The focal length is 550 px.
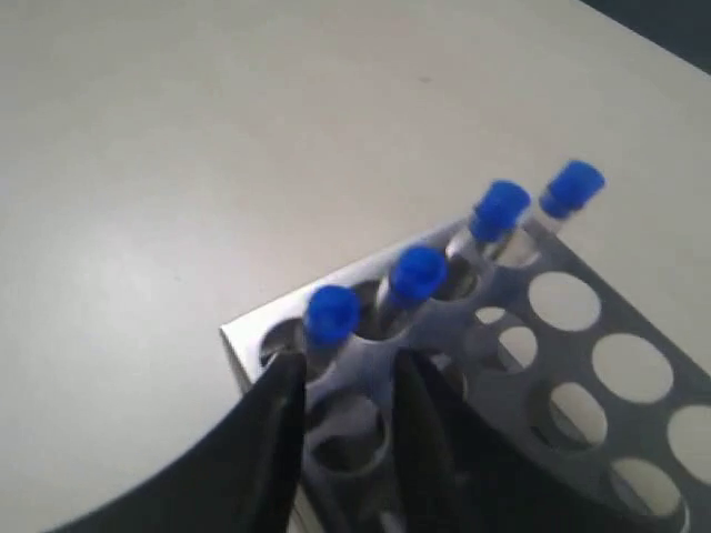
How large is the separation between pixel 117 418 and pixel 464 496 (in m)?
0.20

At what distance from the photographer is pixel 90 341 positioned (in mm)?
249

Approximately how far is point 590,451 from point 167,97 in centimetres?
33.2

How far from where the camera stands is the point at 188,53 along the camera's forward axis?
406 millimetres

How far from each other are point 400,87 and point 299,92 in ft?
0.23

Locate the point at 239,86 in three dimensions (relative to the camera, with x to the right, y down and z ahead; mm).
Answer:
(-80, -109, 382)

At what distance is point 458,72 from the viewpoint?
0.40 metres

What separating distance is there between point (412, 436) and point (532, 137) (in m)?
0.30

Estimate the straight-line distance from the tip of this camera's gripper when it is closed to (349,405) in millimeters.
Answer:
28

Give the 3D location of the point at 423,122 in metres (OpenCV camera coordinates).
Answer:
(0.046, -0.080, 0.362)

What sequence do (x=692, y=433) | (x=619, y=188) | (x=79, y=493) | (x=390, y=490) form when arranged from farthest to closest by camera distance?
1. (x=619, y=188)
2. (x=692, y=433)
3. (x=79, y=493)
4. (x=390, y=490)

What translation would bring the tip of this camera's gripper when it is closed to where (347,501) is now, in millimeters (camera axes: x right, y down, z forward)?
(-1, 29, 9)

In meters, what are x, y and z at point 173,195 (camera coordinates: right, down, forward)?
(-0.102, -0.027, 0.310)

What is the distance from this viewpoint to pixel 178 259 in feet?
0.92

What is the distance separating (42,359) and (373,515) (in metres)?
0.18

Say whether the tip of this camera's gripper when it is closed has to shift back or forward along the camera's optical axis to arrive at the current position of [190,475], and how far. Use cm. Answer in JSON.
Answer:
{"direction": "back", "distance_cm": 5.0}

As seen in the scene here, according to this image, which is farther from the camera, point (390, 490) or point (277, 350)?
point (277, 350)

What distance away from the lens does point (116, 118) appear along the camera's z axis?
35.4 cm

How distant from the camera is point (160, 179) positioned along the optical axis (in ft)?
1.04

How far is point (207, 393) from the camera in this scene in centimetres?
23.4

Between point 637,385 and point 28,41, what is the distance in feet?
1.49

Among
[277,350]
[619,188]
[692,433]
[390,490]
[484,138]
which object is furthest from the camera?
[484,138]

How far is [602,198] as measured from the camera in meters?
0.32

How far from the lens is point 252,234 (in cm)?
29.3

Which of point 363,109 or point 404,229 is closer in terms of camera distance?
point 404,229

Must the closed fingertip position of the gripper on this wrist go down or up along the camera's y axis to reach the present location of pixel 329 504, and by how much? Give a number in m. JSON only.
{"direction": "down", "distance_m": 0.029}

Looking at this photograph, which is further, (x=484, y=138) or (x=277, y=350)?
(x=484, y=138)
